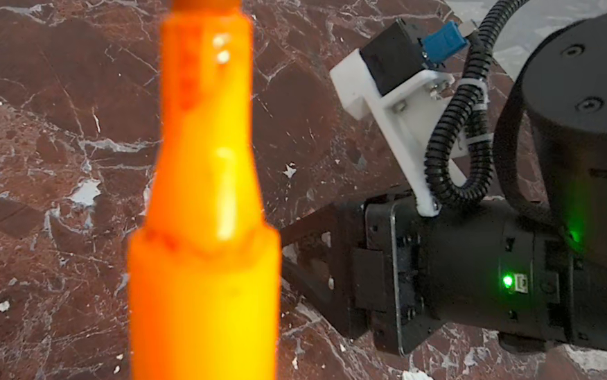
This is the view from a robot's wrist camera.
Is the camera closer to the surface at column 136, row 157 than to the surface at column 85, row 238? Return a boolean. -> false
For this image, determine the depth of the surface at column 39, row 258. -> around 232 millimetres
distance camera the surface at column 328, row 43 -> around 484 millimetres
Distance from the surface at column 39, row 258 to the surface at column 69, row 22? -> around 183 millimetres
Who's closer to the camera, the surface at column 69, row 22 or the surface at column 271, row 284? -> the surface at column 271, row 284
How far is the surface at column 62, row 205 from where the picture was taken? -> around 254 millimetres
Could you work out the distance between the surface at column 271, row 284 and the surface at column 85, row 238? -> around 241 millimetres
